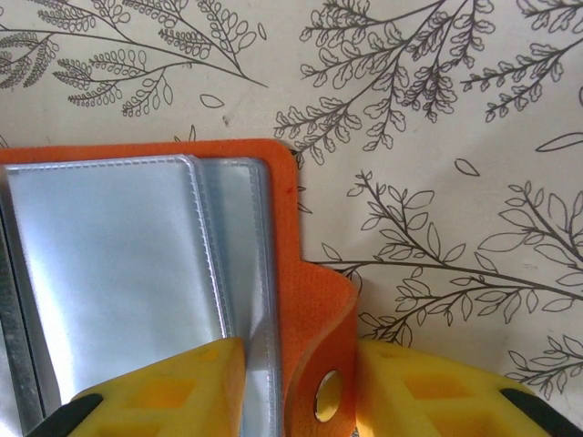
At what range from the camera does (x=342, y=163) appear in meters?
0.08

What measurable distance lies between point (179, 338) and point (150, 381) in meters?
0.03

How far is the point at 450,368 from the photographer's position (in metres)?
0.07

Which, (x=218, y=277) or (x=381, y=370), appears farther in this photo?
(x=218, y=277)

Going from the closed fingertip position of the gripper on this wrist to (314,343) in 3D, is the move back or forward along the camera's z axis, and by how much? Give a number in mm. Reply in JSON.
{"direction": "back", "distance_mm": 21}

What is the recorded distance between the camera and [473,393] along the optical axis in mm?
62

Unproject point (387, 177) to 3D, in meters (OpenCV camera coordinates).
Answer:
(0.021, -0.009, 0.080)

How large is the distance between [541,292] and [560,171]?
0.03m

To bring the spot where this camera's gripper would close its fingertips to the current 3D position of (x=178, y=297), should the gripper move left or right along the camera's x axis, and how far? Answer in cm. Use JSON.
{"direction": "left", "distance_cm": 3.3}

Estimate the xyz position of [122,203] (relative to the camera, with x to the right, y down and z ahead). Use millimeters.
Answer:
(-46, -4, 95)

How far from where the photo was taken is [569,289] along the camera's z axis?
2.92 inches

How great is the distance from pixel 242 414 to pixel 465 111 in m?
0.10

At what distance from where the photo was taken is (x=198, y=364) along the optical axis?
7.5 centimetres

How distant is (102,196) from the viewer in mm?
96

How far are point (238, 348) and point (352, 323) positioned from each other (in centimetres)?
2.8

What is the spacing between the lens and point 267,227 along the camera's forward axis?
0.287ft

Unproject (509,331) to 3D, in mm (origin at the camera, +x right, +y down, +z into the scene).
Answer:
(48, 26, 79)

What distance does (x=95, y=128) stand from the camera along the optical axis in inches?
3.90

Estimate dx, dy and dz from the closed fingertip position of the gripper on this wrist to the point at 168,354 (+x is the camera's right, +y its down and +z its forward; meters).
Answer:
(-0.038, 0.004, 0.010)

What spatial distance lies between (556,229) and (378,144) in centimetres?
4.1

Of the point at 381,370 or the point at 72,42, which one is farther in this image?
the point at 72,42

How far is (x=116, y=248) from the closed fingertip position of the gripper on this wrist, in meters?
0.06

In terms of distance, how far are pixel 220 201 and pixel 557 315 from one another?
0.263 feet

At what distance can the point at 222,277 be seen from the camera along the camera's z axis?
0.09 meters
